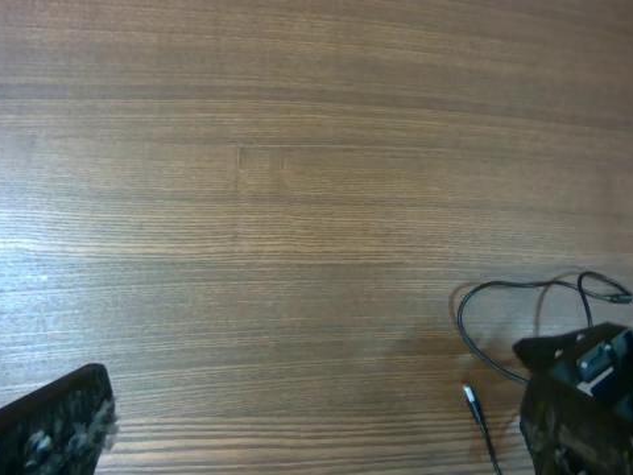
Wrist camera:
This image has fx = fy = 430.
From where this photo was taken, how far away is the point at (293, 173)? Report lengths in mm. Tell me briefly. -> The camera is 381 mm from the point at (293, 173).
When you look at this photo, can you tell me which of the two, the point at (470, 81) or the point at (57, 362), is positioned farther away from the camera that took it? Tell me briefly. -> The point at (470, 81), I'd say.
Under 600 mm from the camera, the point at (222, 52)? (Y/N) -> Y.
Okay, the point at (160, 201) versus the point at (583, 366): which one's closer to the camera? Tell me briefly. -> The point at (583, 366), it seems.
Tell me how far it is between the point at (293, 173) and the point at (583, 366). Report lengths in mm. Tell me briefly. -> It comes to 262 mm.
